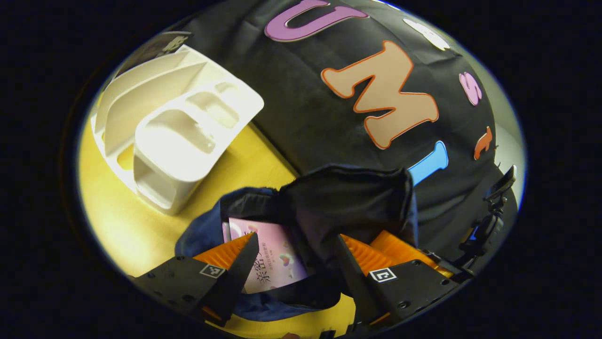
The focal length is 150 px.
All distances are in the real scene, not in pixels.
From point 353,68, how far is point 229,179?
1.504 ft

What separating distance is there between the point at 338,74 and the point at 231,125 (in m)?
0.317

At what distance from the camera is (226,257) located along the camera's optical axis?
8.5cm

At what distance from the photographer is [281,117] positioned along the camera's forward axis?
45.4 centimetres

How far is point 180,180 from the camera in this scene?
110 mm

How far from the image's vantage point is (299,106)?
1.363 feet

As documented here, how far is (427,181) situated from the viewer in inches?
18.26

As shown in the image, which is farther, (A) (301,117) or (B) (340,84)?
(A) (301,117)

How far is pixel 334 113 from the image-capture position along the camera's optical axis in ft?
1.329

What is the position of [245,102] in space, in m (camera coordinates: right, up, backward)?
(-0.099, 0.143, -0.232)

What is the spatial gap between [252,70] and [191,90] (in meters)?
0.253

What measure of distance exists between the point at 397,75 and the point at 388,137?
0.767ft

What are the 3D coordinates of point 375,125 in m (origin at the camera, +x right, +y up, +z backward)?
(0.229, 0.164, -0.403)

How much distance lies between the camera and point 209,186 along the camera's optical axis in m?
0.280

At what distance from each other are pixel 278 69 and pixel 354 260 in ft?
1.663

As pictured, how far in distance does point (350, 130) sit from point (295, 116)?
0.586 ft

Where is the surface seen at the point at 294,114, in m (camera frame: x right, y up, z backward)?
(-0.020, 0.205, -0.438)

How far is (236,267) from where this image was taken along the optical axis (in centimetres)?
7.9

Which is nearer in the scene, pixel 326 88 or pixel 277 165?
pixel 326 88

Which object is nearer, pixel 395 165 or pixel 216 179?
pixel 216 179

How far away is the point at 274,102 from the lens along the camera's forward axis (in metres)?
0.426
